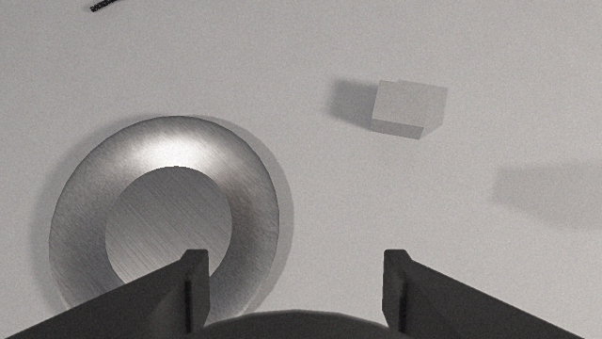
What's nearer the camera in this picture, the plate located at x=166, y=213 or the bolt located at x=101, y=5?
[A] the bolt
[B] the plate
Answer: [B] the plate
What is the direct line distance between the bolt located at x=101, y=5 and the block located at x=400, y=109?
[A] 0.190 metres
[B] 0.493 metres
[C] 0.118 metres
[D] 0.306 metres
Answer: [D] 0.306 metres
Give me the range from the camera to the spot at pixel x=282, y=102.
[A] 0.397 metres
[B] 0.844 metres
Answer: [A] 0.397 metres
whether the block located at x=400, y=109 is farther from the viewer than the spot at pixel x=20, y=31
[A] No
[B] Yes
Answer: [A] No
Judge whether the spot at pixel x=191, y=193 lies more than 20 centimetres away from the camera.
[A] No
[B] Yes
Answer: [B] Yes
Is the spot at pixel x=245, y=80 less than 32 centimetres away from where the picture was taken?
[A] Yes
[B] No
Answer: [B] No
